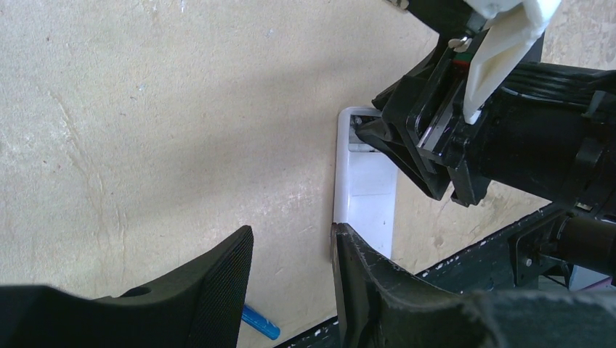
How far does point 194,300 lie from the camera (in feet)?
0.217

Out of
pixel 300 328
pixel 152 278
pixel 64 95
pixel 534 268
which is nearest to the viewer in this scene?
pixel 64 95

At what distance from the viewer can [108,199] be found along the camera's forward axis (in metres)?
0.187

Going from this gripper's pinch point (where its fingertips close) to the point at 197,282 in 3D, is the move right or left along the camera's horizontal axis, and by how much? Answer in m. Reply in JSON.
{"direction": "left", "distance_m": 0.021}

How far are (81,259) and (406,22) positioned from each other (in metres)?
0.294

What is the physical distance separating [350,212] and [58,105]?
19.8 cm

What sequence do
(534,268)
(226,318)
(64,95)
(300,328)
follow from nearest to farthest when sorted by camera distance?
(226,318)
(64,95)
(300,328)
(534,268)

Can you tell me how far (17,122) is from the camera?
0.534 feet

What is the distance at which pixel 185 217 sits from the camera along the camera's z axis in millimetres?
208

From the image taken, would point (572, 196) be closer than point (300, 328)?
Yes

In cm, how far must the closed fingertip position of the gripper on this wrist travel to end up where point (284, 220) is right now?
9.4

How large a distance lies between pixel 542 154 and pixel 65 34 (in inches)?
9.34

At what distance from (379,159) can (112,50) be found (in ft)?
0.632

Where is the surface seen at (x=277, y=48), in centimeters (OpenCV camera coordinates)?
(-2.5, -9.0, 21.8)

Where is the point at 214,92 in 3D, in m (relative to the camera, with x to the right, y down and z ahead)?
(-0.064, -0.055, 0.204)

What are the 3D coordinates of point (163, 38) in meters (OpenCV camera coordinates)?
(-0.090, -0.083, 0.187)

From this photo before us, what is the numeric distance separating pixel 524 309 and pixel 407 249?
0.939 ft

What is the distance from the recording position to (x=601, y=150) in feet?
0.365

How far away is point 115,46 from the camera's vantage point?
17.7 centimetres

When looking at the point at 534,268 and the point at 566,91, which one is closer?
the point at 566,91

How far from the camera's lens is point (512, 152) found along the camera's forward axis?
0.127 meters

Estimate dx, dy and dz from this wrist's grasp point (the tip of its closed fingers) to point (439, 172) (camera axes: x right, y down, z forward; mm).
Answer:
(82, -26, 33)

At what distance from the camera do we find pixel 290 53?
223mm

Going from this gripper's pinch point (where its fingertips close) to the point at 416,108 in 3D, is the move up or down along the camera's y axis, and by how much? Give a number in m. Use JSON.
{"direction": "up", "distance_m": 0.052}

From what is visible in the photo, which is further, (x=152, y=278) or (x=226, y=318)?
(x=152, y=278)

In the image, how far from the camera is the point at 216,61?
202 mm
